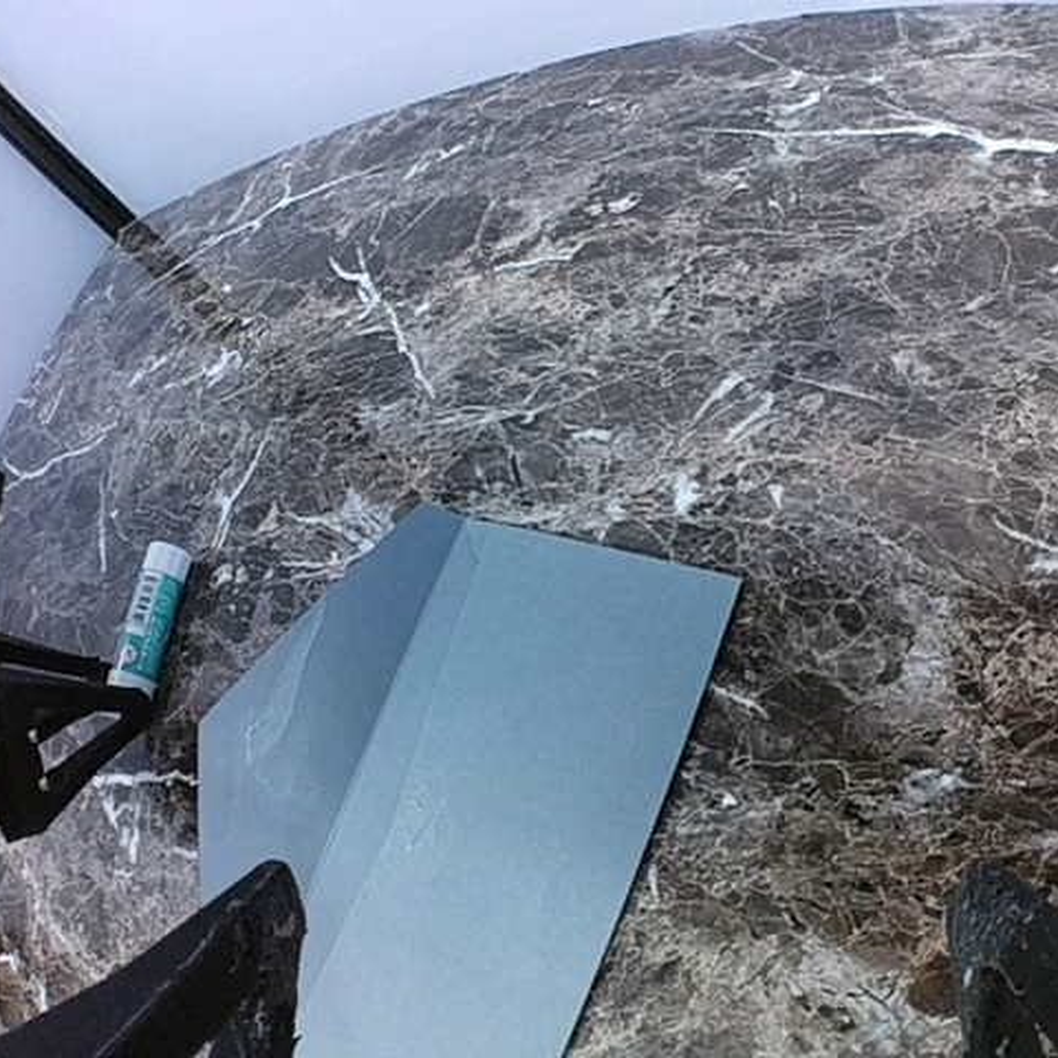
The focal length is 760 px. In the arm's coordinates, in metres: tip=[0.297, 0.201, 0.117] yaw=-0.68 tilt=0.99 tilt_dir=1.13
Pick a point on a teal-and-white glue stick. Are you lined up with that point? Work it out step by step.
Teal-and-white glue stick: pixel (166, 567)
Spot straight below the gripper: (762, 908)
Gap right in the picture ≈ -0.266 m
Gap up in the picture ≈ 0.137 m
Picture right, in the arm's axes = (cos(yaw), sin(yaw)) = (cos(-0.68), sin(-0.68)) = (0.778, -0.629)
Picture up, in the arm's axes = (-sin(yaw), cos(yaw)) = (0.629, 0.778)
Move = gap right × picture right + gap up × picture up = -0.266 × (0.778, -0.629) + 0.137 × (0.629, 0.778) = (-0.121, 0.274) m
Target = tip + move = (0.297, 0.201) + (-0.121, 0.274) = (0.176, 0.475) m
Distance to move = √((-0.121)² + 0.274²) = 0.300 m
Lined up (within 0.02 m)? 0.300 ≥ 0.02, so no
